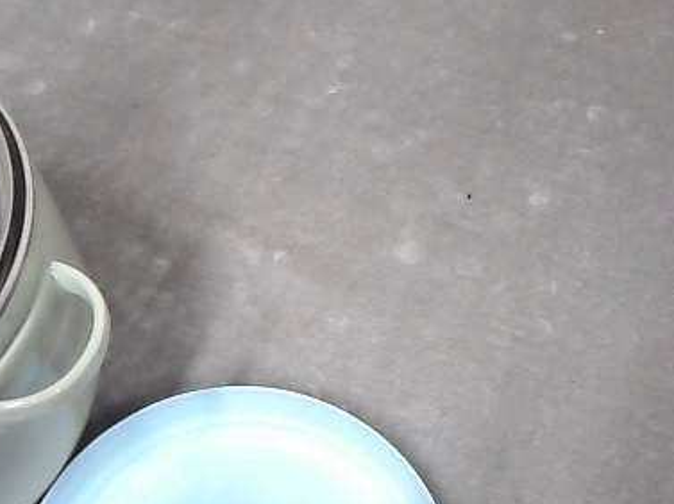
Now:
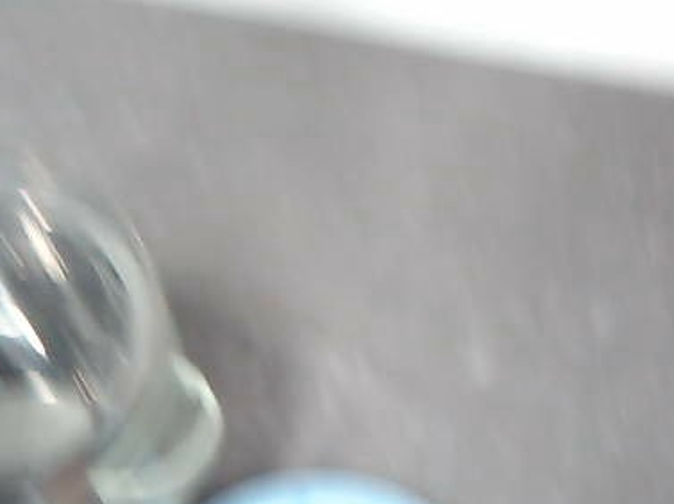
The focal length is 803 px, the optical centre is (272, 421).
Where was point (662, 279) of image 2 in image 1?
[599, 152]
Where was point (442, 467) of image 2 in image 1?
[364, 363]
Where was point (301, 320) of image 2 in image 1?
[208, 199]
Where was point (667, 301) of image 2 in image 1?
[604, 176]
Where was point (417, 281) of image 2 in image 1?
[337, 154]
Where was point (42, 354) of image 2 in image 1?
out of view
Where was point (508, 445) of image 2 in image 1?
[435, 338]
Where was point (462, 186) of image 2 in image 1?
[386, 44]
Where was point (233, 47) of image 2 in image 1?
out of view
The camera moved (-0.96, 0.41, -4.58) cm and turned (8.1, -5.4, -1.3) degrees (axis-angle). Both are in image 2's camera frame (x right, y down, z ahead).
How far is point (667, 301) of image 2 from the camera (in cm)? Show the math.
Same point in image 1: (604, 176)
Lens distortion: small
With the camera's turn undone = (604, 176) rotated by (-8.1, 5.4, 1.3) degrees = (688, 296)
Disparity in x = 688 - 667 = 21 px
Pixels from centre = 688 - 272 = 416 px
Depth = (focal length * move right - pixels from centre * move ahead) / disparity = (803 * (-0.96) - 416 * (-4.58)) / 21 = (-770.88 - (-1905.28)) / 21 = 1134.4 / 21 = 54.0 cm
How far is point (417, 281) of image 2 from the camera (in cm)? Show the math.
Same point in image 1: (337, 154)
Lens distortion: small
With the camera's turn undone = (337, 154) rotated by (-8.1, 5.4, 1.3) degrees = (415, 275)
Disparity in y = 275 - 281 = -6 px, too small to triangulate
Depth by eye: about 56.5 cm
